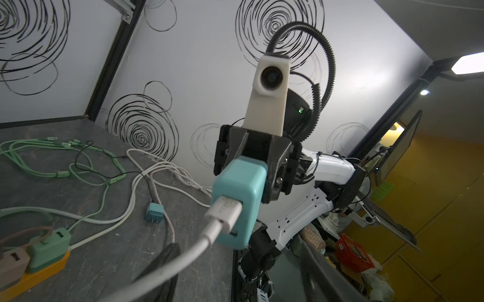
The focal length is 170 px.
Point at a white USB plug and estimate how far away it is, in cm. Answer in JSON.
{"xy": [223, 211], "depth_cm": 8.0}
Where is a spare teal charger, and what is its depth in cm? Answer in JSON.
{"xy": [155, 213], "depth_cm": 47.4}
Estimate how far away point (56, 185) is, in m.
0.396
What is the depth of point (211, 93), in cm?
69.7
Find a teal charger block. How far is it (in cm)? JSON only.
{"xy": [239, 196], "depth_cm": 8.9}
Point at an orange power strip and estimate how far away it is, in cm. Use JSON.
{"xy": [42, 275], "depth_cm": 26.1}
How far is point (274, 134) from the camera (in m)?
0.186
